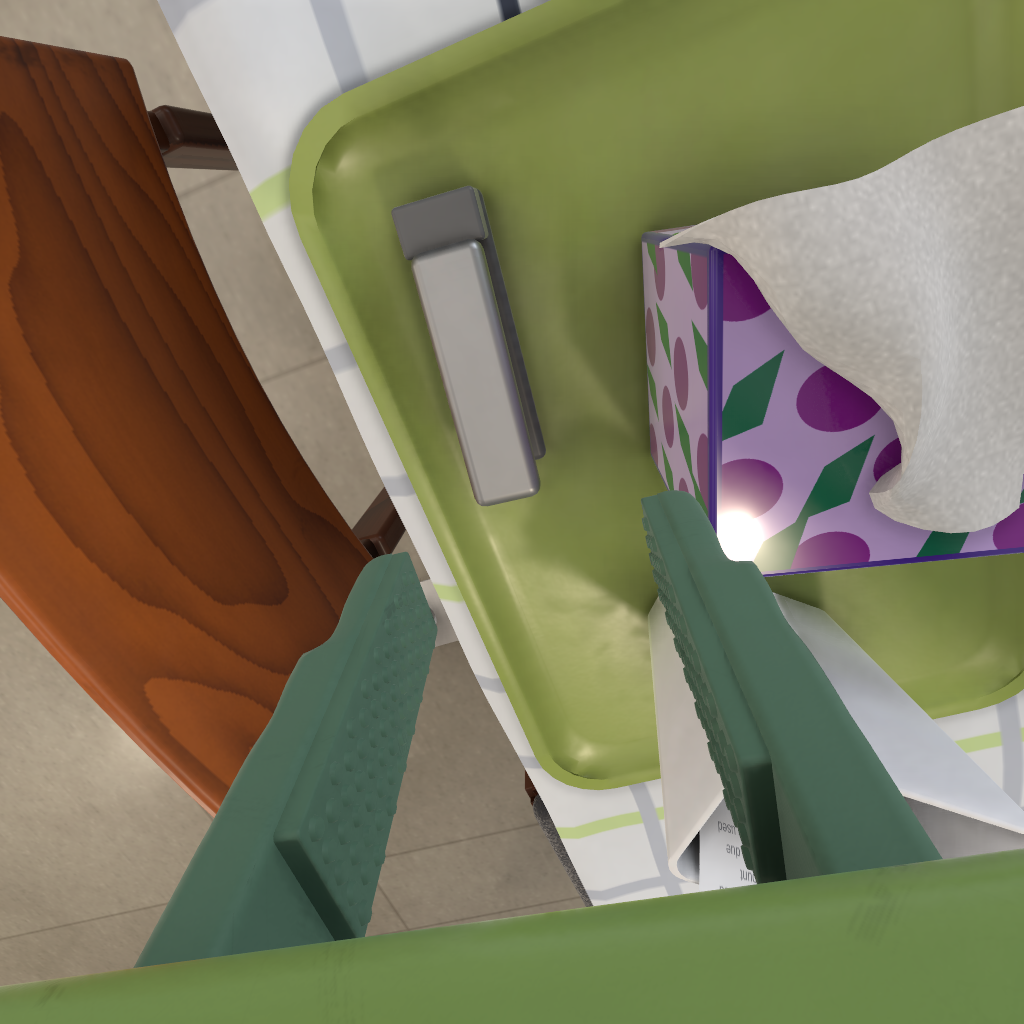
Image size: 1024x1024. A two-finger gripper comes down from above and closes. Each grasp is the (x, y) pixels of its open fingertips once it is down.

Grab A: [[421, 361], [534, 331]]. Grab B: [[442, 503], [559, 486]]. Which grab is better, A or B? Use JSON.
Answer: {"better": "A", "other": "slips"}

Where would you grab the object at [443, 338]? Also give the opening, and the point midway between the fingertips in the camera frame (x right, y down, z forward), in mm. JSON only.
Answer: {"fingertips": [[421, 362], [534, 329]], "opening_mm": 53, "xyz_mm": [-15, -74, 278]}

